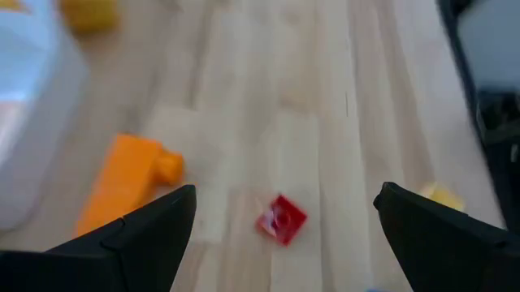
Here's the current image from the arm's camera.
In a pixel editor, which arrow, left or right, would you hold to drag a marker placed on the orange block @ (126,186) over to the red block @ (283,218)? Answer: right
Suppose the orange block @ (126,186) gets nudged to the left in the picture; would it end up more centred? Answer: no
